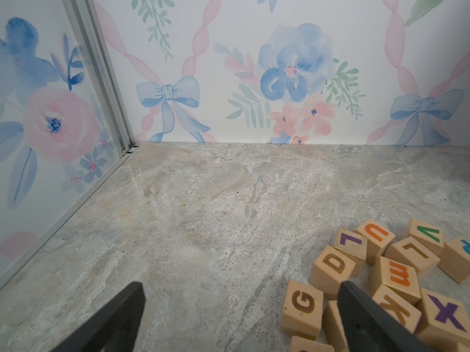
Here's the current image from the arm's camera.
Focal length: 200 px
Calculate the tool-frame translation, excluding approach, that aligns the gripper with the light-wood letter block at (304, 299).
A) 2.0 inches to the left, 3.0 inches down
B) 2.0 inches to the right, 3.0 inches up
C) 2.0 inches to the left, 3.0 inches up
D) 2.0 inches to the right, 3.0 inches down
D)
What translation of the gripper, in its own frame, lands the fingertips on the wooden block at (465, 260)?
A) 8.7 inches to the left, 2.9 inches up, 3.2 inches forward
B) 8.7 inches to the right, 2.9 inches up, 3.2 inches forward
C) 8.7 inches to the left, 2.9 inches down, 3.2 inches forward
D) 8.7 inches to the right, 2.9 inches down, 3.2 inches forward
D)
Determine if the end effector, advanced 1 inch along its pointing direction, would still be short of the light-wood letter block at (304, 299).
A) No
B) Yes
B)
